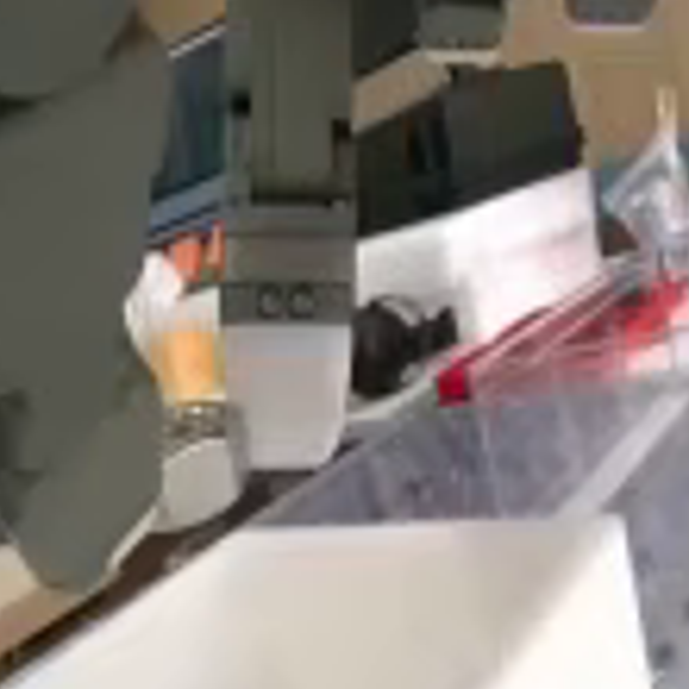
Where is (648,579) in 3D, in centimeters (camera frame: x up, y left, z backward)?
(-5.7, -9.8, -27.1)

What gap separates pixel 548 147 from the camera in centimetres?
136.1

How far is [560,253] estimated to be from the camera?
1.347 m

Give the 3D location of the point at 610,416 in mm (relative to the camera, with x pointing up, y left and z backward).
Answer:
(-20, -97, -305)

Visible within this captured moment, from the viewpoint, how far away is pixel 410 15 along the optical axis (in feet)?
4.840

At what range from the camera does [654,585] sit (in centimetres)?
26.6

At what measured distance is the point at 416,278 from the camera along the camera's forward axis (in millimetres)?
1230

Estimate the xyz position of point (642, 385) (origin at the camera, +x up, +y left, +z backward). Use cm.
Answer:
(-1.1, -10.4, -29.4)

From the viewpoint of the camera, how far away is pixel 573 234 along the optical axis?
1.382 meters

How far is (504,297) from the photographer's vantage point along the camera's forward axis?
1225 mm

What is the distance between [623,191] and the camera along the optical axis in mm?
1171

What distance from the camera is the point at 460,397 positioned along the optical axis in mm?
874
